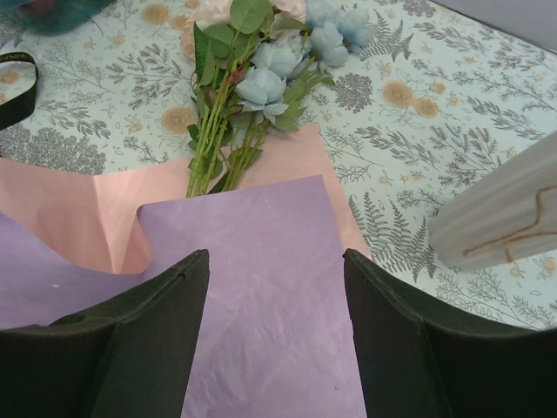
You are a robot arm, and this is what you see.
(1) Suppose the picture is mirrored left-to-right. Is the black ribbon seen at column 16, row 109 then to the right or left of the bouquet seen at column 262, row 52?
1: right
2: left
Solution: 1
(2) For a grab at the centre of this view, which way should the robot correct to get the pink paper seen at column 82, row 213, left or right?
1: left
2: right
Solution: 1
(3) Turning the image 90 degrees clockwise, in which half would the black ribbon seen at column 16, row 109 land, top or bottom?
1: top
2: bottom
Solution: 1
